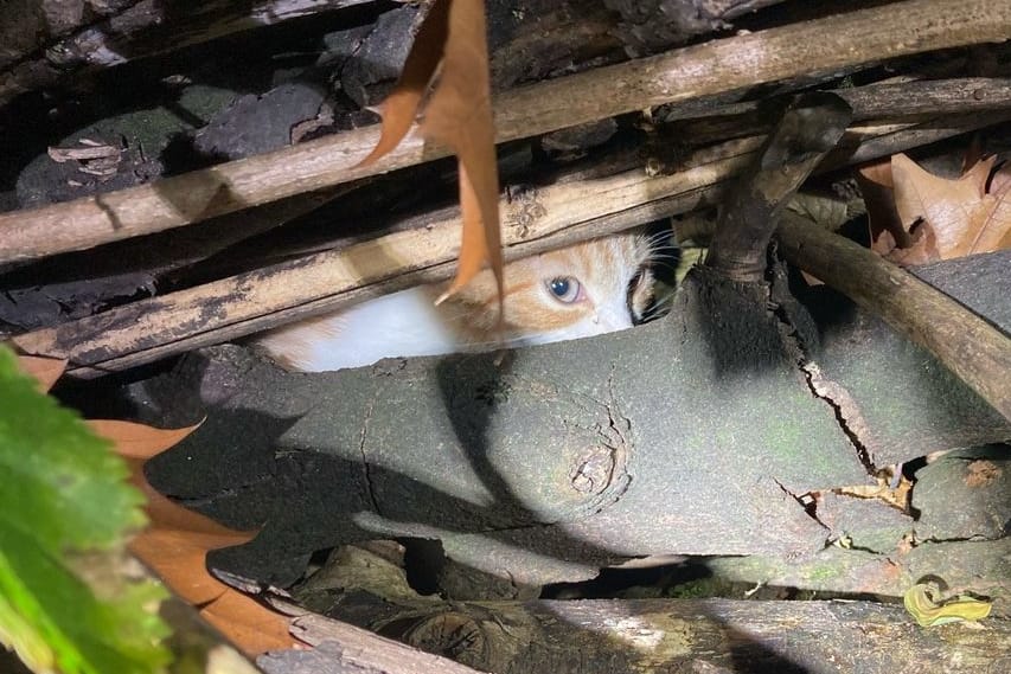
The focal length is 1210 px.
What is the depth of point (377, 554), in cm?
55.0
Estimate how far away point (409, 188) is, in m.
0.499
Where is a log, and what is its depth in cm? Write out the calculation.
Location: (418, 254)
Edges: (20, 346), (1002, 111)
Apparent span = √((1002 − 20)² + (346 − 111)²) = 1010 px
Physical span ≈ 40.0 cm
Depth = focal length × physical span / apparent span = 1210 × 40.0 / 1010 = 47.9 cm
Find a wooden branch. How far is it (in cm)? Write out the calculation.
Location: (774, 184)
Edges: (720, 271), (829, 94)
Apparent span = √((829 − 720)² + (271 − 94)²) = 208 px
Physical span ≈ 7.4 cm
Depth = focal length × physical span / apparent span = 1210 × 7.4 / 208 = 43.0 cm
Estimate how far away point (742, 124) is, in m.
0.467
